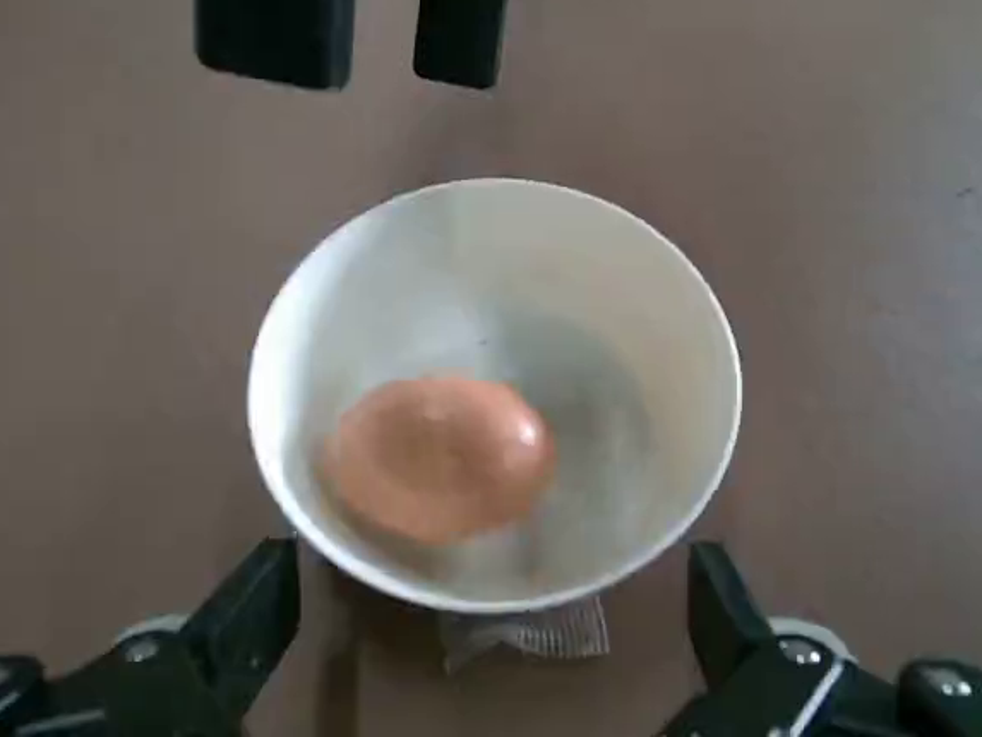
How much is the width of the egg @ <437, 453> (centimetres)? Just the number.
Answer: 4.2
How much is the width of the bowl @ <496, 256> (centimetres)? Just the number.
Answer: 10.9
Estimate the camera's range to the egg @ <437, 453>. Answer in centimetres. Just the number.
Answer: 16.3
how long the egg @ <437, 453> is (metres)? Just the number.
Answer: 0.060
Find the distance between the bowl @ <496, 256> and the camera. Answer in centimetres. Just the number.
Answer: 18.7
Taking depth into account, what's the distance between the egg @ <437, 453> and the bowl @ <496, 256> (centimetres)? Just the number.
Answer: 5.8
